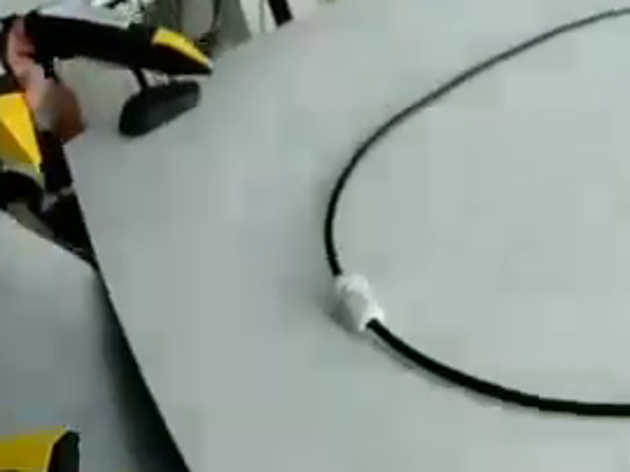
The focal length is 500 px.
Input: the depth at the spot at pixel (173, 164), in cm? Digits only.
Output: 43.4
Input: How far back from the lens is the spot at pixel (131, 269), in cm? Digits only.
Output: 34.3
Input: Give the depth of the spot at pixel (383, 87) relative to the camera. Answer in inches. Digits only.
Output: 17.3
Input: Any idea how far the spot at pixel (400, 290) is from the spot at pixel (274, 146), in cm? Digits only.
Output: 19.6
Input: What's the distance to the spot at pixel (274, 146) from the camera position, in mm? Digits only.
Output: 413
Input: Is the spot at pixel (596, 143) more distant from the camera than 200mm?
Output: yes
